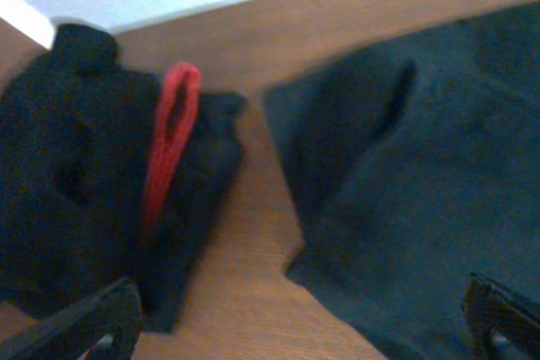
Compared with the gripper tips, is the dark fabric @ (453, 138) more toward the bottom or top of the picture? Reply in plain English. The dark fabric @ (453, 138) is closer to the top edge than the gripper tips.
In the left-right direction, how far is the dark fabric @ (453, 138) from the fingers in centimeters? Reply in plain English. To line the gripper up with the dark fabric @ (453, 138), it needs to move 9.3 cm to the right.
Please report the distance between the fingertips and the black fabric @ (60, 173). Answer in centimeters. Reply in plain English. The black fabric @ (60, 173) is located 19.0 cm from the end effector's fingertips.
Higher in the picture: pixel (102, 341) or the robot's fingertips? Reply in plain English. In the picture, the robot's fingertips appear higher than pixel (102, 341).
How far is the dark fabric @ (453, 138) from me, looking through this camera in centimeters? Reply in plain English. In this image, the depth of the dark fabric @ (453, 138) is roughly 20.7 cm.
